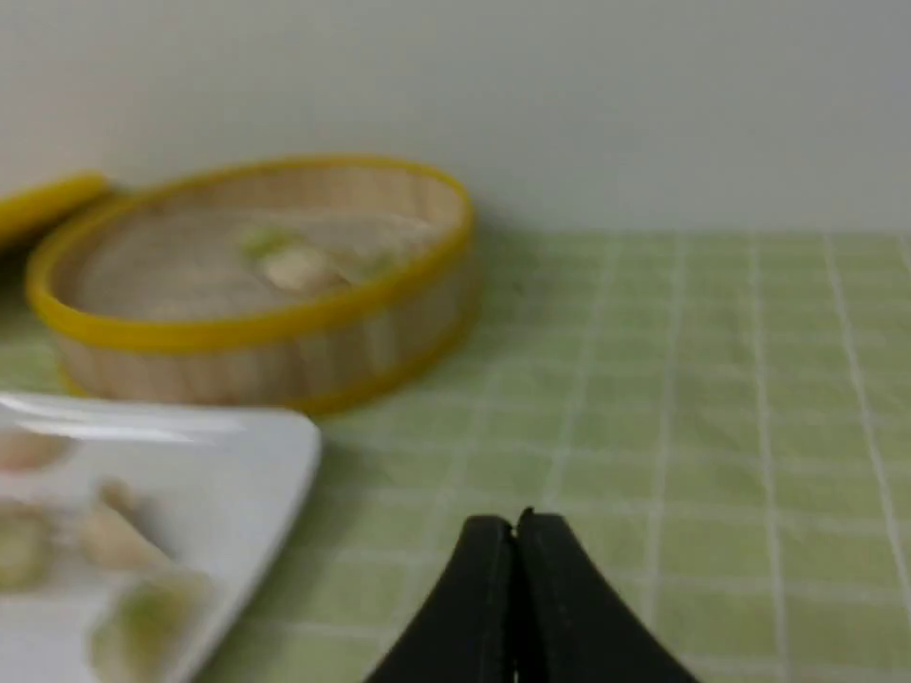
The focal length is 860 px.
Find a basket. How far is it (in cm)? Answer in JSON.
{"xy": [308, 357], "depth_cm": 44.4}
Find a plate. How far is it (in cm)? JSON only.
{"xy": [220, 466], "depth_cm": 41.5}
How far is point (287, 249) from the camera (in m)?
0.564
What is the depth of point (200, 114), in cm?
67.4
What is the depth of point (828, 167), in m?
0.575
